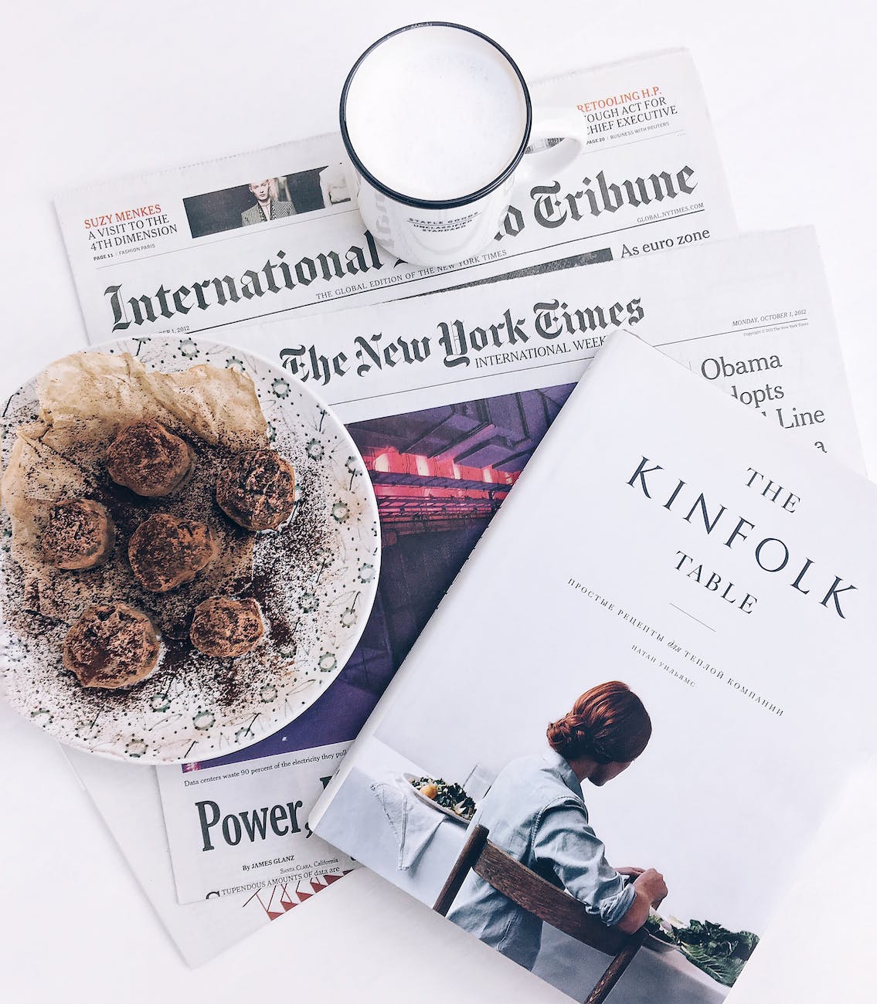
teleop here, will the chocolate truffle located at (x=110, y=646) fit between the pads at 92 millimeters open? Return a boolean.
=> true
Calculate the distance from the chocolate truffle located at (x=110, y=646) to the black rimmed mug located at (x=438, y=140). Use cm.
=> 27.3 centimeters
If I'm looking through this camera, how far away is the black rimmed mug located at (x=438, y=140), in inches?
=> 17.6 inches
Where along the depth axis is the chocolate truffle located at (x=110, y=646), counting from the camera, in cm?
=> 47.3 centimeters
